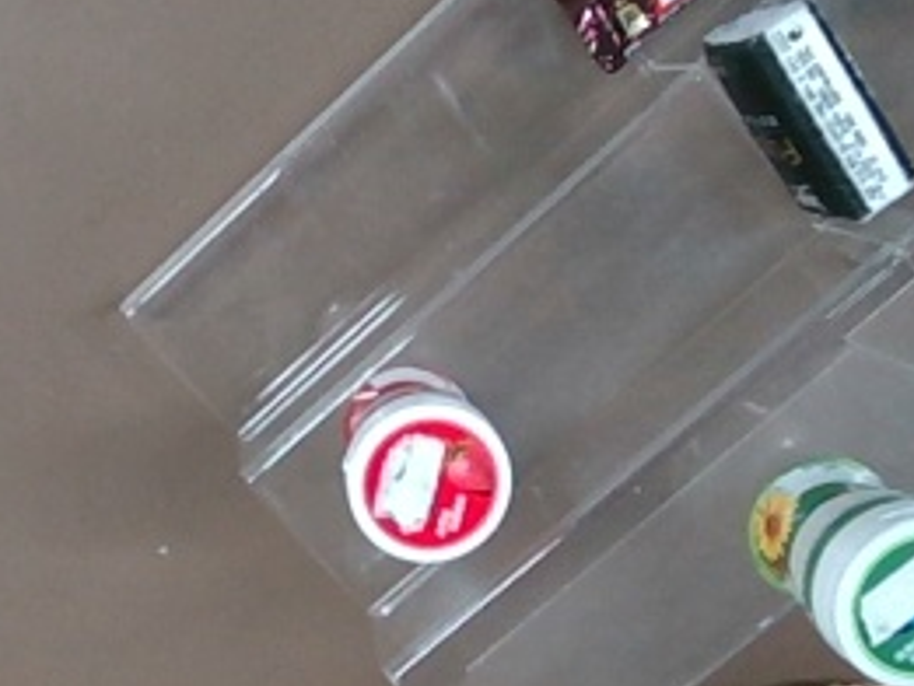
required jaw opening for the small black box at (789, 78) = 1.6in
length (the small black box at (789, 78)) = 3.0in
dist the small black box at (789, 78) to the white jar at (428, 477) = 6.6in
